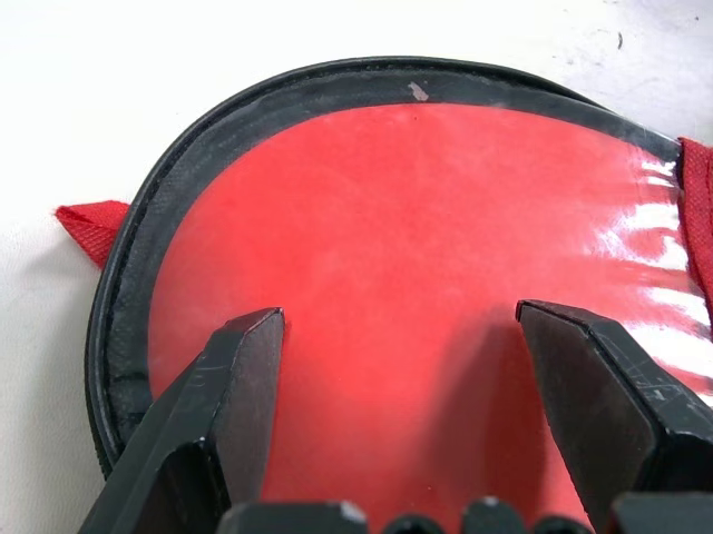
(1) How far is the spot at pixel [692, 150] from where the picture was taken?
Solution: 145mm.
(2) How far is the spot at pixel [291, 89] from where the picture was taken?
Solution: 141mm.
(3) How far is the spot at pixel [340, 106] from where the picture was taken?
Solution: 143mm.
(4) How far is the spot at pixel [586, 322] from where the picture was taken?
Solution: 81mm.
(5) How far is the spot at pixel [315, 395] from where the picture was taken?
Solution: 101mm.
(6) How far is the spot at pixel [238, 497] from where the picture was taken?
Solution: 66mm.
(7) Give the depth of the spot at pixel [114, 266] relative to the camera.
Solution: 104mm.
(8) So how far is the spot at pixel [291, 89] from the spot at pixel [692, 150]?
Solution: 135mm.
